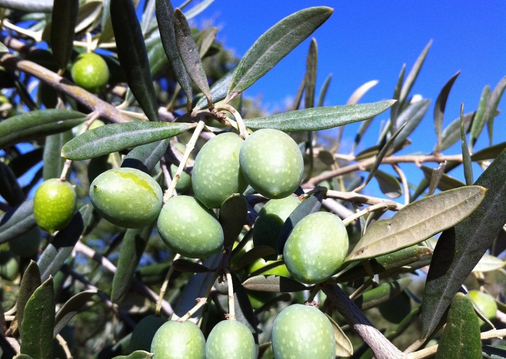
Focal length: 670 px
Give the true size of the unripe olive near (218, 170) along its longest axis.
0.022m
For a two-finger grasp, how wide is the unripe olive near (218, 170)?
0.015m
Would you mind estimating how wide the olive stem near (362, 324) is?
0.005m
